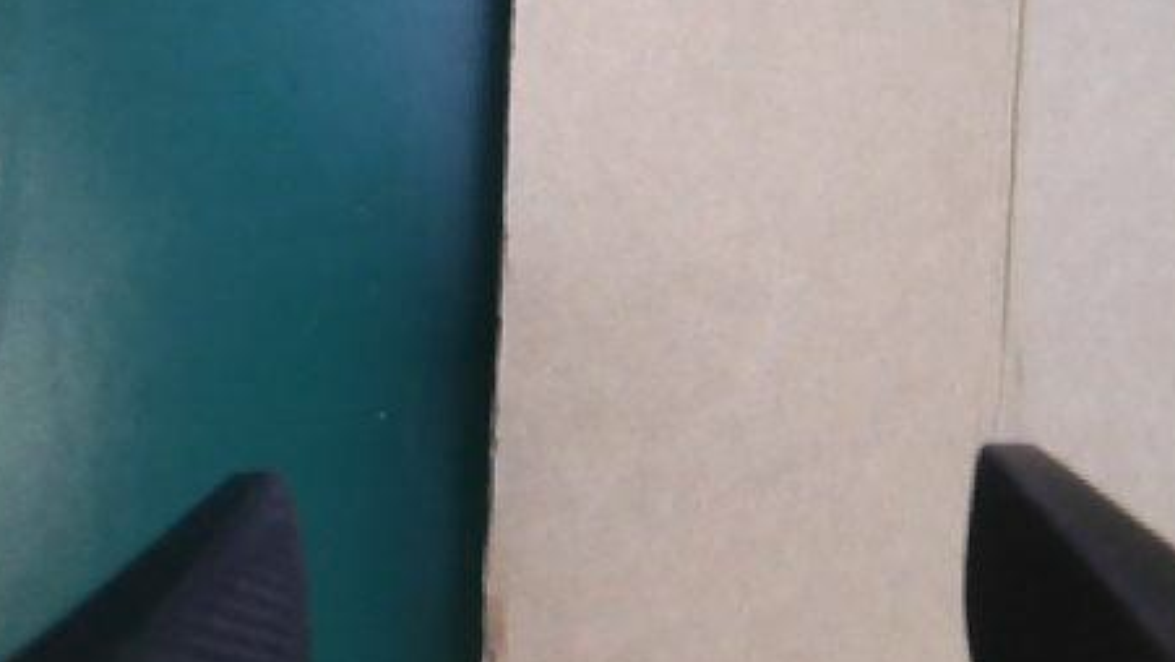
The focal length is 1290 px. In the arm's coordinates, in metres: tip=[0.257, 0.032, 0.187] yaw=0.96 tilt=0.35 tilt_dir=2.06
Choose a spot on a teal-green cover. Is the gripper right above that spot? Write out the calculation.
Teal-green cover: at (139, 45)
Going straight down, the gripper lands at: (523, 360)
Gap right in the image ≈ -0.065 m
Gap up in the image ≈ 0.058 m
Image right, in the arm's axes = (cos(yaw), sin(yaw)) = (cos(0.96), sin(0.96)) = (0.574, 0.819)
Image up, in the arm's axes = (-sin(yaw), cos(yaw)) = (-0.819, 0.574)
Move = gap right * image right + gap up * image up = -0.065 * (0.574, 0.819) + 0.058 * (-0.819, 0.574) = (-0.085, -0.020) m
Target = tip + move = (0.257, 0.032) + (-0.085, -0.020) = (0.172, 0.012) m
Distance to move = sqrt((-0.085)^2 + (-0.020)^2) = 0.087 m
Lined up (within 0.02 m)? 0.087 >= 0.02, so no
